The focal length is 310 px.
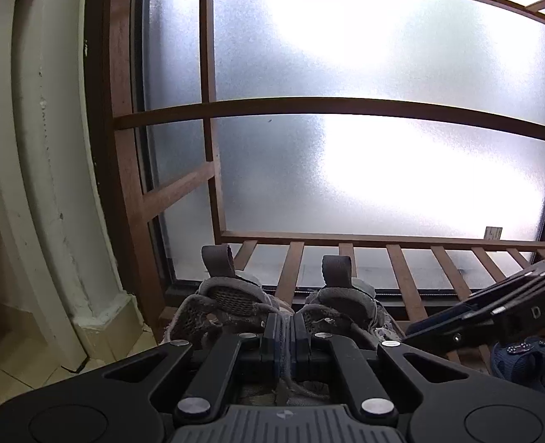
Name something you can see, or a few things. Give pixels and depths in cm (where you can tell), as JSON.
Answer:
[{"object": "dark blue sandal", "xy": [537, 361], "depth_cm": 35.8}, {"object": "wooden shoe rack", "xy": [400, 278], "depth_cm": 36.1}, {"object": "frosted glass pane", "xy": [387, 66]}]

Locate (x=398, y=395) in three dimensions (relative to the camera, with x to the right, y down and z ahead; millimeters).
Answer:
(33, 45, 68)

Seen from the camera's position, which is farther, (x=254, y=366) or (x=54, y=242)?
(x=54, y=242)

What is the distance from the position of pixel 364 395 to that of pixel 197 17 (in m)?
0.536

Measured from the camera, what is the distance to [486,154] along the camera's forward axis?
1.454 feet

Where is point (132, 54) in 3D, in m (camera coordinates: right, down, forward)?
(-0.242, -0.291, 0.449)

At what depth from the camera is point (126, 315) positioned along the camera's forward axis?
600 millimetres

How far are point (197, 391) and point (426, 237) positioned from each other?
483mm

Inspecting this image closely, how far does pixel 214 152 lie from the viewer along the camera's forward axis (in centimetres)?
45.6

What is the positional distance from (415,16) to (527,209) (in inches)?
16.29

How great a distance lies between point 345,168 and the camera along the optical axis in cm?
48.9

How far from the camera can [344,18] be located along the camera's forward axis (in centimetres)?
39.3

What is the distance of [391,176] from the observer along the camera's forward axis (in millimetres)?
484

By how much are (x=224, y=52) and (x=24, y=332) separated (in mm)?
810

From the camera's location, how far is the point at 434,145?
0.452 metres

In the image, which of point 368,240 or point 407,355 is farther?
point 368,240

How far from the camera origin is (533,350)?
1.187 feet
